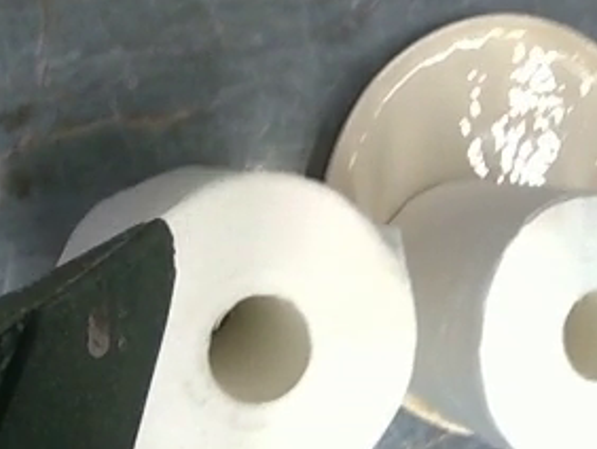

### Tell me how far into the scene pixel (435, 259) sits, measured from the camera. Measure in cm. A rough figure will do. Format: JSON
{"result_cm": 33}

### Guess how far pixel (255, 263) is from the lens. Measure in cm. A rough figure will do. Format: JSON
{"result_cm": 27}

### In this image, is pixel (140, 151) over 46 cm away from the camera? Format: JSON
{"result": false}

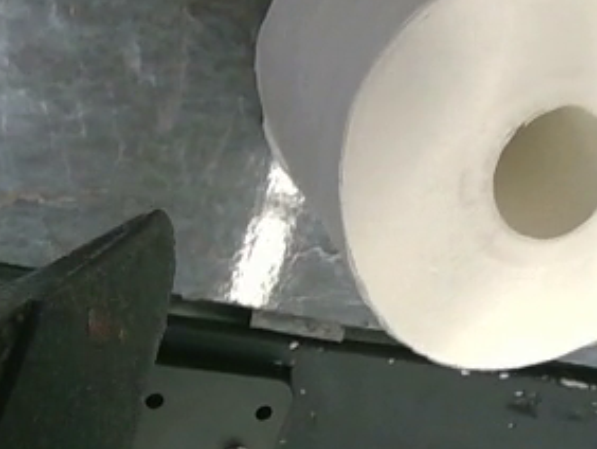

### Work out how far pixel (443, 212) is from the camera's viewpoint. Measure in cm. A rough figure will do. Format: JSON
{"result_cm": 19}

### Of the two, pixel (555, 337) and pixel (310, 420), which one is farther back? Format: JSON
{"result": "pixel (310, 420)"}

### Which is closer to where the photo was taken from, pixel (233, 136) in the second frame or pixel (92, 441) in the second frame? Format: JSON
{"result": "pixel (92, 441) in the second frame"}

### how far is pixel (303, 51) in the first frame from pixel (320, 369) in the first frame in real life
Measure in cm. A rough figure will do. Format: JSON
{"result_cm": 16}

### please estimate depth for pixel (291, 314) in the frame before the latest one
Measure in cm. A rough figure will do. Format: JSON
{"result_cm": 28}

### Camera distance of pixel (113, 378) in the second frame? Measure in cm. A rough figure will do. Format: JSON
{"result_cm": 13}

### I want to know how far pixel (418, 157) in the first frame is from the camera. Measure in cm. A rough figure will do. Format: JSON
{"result_cm": 39}

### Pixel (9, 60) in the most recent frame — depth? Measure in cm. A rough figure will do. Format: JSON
{"result_cm": 26}

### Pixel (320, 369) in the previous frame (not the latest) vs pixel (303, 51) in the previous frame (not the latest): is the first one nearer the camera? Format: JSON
{"result": true}

